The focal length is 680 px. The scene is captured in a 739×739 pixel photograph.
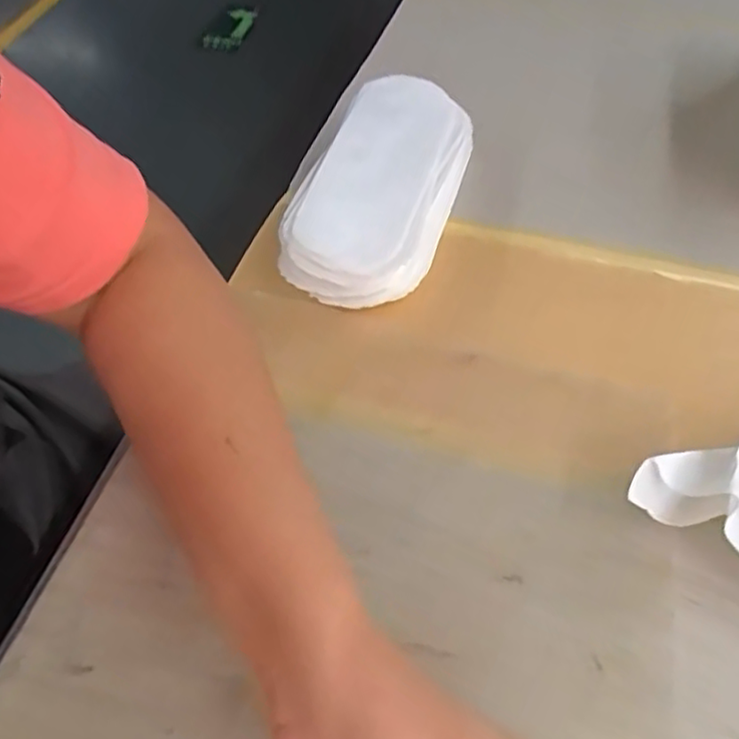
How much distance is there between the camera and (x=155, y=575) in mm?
332

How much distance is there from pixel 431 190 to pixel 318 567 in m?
0.28

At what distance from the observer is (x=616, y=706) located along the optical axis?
0.30 metres

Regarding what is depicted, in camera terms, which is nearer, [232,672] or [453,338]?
[232,672]

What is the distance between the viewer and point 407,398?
38.8 centimetres

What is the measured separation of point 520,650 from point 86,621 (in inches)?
8.00

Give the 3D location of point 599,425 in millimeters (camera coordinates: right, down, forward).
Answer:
(129, 31, 381)

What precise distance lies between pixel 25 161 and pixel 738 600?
36.8cm

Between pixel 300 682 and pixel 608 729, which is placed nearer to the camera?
pixel 300 682

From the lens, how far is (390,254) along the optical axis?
40.3 cm

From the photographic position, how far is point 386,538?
13.62 inches

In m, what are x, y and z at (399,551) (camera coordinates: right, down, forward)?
(0.015, 0.091, 0.342)

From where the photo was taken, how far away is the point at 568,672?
0.31m

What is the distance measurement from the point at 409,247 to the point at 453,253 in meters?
0.07

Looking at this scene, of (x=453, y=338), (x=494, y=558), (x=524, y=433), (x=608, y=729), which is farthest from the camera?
(x=453, y=338)

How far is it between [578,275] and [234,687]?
31.8 cm

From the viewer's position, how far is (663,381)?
0.40 m

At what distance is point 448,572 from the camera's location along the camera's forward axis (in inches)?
13.26

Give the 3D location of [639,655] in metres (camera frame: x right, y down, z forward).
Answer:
(0.123, 0.130, 0.310)

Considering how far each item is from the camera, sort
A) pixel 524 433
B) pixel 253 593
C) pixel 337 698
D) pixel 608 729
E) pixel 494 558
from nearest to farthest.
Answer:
pixel 337 698
pixel 253 593
pixel 608 729
pixel 494 558
pixel 524 433

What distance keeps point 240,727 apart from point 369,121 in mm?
373

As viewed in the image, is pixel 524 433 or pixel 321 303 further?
pixel 321 303

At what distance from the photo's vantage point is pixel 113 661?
30.9 cm
